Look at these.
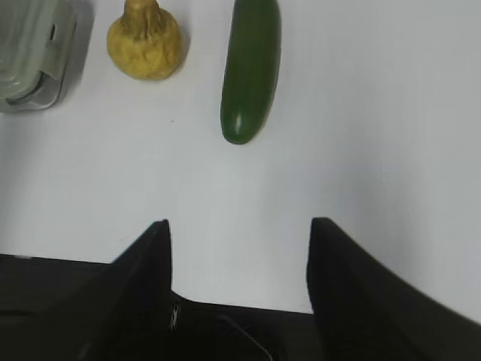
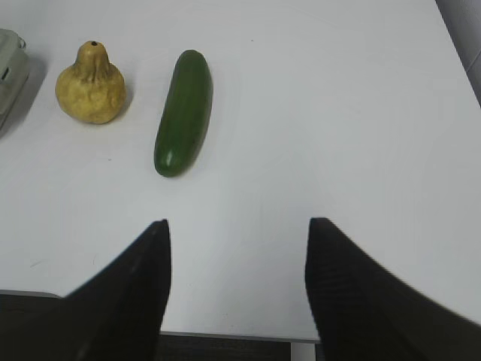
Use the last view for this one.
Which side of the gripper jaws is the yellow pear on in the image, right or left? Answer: Left.
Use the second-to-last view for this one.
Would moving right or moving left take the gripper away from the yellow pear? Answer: Right.
